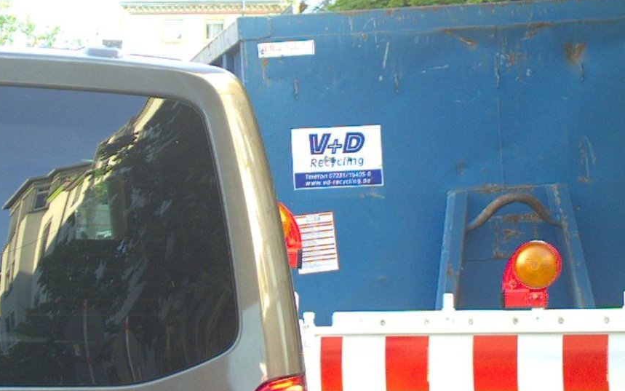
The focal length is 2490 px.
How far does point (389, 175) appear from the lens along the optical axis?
40.4 feet

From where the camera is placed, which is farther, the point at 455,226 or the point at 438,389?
the point at 455,226

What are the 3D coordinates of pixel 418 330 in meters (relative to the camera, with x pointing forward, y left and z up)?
(11.01, -0.46, -0.59)

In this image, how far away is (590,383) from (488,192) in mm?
1829

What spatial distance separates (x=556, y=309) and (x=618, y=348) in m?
1.63

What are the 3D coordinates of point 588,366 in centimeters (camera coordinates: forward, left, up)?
(1079, -119, -73)

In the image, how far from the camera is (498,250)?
1238 cm

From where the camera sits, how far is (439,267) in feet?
40.6

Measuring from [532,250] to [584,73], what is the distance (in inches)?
36.0

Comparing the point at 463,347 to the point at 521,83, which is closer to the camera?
the point at 463,347

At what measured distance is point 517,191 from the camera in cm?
1242

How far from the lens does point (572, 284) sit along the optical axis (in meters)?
12.4

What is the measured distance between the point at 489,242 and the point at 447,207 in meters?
0.27

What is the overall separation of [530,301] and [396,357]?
168 centimetres

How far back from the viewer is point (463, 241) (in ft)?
40.6

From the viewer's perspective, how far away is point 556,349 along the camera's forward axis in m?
10.8

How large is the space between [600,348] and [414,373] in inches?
32.5

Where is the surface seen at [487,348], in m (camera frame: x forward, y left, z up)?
(10.92, -0.76, -0.66)

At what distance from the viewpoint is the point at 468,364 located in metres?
11.0

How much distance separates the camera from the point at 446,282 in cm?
1224
